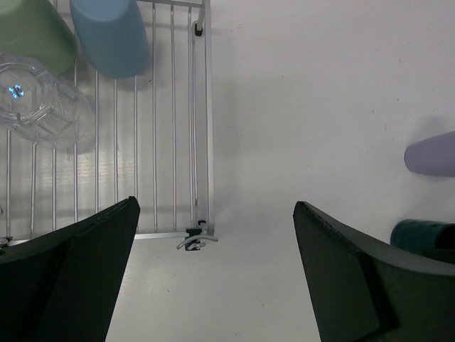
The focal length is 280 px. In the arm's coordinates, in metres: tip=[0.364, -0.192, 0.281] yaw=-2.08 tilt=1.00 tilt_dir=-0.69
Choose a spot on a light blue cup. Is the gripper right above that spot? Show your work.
Light blue cup: at (109, 28)
Where the gripper would land: (174, 200)
Gap right in the image ≈ -0.077 m
Gap up in the image ≈ 0.162 m
Image right, in the arm's axes = (cos(yaw), sin(yaw)) = (cos(-2.08), sin(-2.08)) = (-0.487, -0.873)
Image up, in the arm's axes = (-sin(yaw), cos(yaw)) = (0.873, -0.487)
Move = gap right × image right + gap up × image up = -0.077 × (-0.487, -0.873) + 0.162 × (0.873, -0.487) = (0.179, -0.012) m
Goal = tip + move = (0.364, -0.192) + (0.179, -0.012) = (0.543, -0.204) m
Length of the move = √(0.179² + (-0.012)²) = 0.179 m
Lined up (within 0.02 m)? 0.179 ≥ 0.02, so no
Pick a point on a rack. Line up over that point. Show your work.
Rack: at (151, 154)
Where the gripper would land: (174, 200)
Gap right in the image ≈ -0.035 m
Gap up in the image ≈ 0.064 m
Image right, in the arm's axes = (cos(yaw), sin(yaw)) = (cos(-2.08), sin(-2.08)) = (-0.487, -0.873)
Image up, in the arm's axes = (-sin(yaw), cos(yaw)) = (0.873, -0.487)
Move = gap right × image right + gap up × image up = -0.035 × (-0.487, -0.873) + 0.064 × (0.873, -0.487) = (0.073, -0.001) m
Goal = tip + move = (0.364, -0.192) + (0.073, -0.001) = (0.437, -0.193) m
Length of the move = √(0.073² + (-0.001)²) = 0.073 m
Lined up before moving (within 0.02 m)? 0.073 ≥ 0.02, so no
